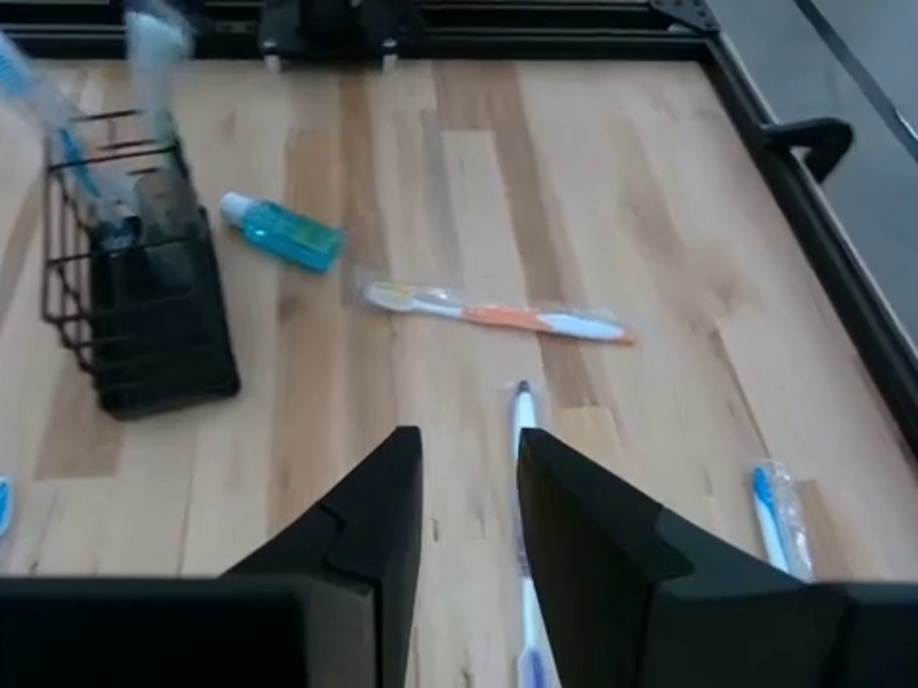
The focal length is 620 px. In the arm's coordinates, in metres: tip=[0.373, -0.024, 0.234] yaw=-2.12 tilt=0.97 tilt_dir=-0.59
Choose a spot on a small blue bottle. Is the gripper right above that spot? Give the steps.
Small blue bottle: pixel (282, 230)
Where the gripper would land: (405, 661)
Offset right in the image: about -0.092 m
Offset up in the image: about 0.269 m
Image right, in the arm's axes = (cos(yaw), sin(yaw)) = (cos(-2.12), sin(-2.12)) = (-0.522, -0.853)
Image up, in the arm's axes = (-sin(yaw), cos(yaw)) = (0.853, -0.522)
Move = offset right * image right + offset up * image up = -0.092 * (-0.522, -0.853) + 0.269 * (0.853, -0.522) = (0.277, -0.062) m
Target = tip + move = (0.373, -0.024) + (0.277, -0.062) = (0.650, -0.086) m
Length of the move = sqrt(0.277^2 + (-0.062)^2) = 0.284 m
Lined up (within 0.02 m)? 0.284 >= 0.02, so no
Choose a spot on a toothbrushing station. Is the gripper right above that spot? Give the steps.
Toothbrushing station: pixel (140, 287)
Where the gripper would land: (405, 661)
Offset right in the image: about -0.178 m
Offset up in the image: about 0.217 m
Image right, in the arm's axes = (cos(yaw), sin(yaw)) = (cos(-2.12), sin(-2.12)) = (-0.522, -0.853)
Image up, in the arm's axes = (-sin(yaw), cos(yaw)) = (0.853, -0.522)
Move = offset right * image right + offset up * image up = -0.178 * (-0.522, -0.853) + 0.217 * (0.853, -0.522) = (0.278, 0.039) m
Target = tip + move = (0.373, -0.024) + (0.278, 0.039) = (0.651, 0.015) m
Length of the move = sqrt(0.278^2 + 0.039^2) = 0.281 m
Lined up (within 0.02 m)? 0.281 >= 0.02, so no
